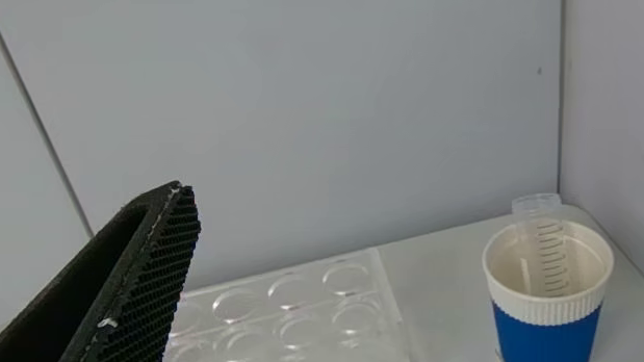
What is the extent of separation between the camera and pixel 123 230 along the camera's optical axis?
4.36 inches

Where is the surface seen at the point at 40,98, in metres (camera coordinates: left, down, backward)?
(0.193, -0.056, -0.498)

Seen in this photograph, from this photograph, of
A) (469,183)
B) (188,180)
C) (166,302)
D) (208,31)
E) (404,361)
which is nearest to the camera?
(166,302)

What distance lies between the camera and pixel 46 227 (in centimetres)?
54.8

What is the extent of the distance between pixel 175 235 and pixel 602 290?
315 mm

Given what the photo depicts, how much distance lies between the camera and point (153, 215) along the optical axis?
0.114 metres

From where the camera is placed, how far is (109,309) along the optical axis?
0.095 m

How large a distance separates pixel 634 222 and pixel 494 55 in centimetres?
16.8

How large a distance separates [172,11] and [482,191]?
0.964 ft

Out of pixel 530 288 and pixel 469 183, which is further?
pixel 469 183

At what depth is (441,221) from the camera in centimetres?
60.1

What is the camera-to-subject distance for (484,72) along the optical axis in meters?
0.536

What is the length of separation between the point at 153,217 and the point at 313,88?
41.7 cm

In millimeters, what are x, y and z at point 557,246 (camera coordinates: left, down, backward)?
(-149, 41, -413)

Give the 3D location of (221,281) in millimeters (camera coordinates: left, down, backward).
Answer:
(86, 87, -596)

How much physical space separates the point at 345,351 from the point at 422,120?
0.654ft

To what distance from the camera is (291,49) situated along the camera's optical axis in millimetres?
506

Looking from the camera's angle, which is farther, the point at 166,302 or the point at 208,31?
the point at 208,31

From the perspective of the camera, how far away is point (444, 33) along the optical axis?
0.517m

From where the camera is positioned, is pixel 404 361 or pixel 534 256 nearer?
pixel 534 256

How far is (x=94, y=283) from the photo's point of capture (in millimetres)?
101

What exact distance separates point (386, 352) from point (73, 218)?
266mm

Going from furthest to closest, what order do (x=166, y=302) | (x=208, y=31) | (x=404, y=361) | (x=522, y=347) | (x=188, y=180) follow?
(x=188, y=180) > (x=208, y=31) > (x=404, y=361) > (x=522, y=347) > (x=166, y=302)
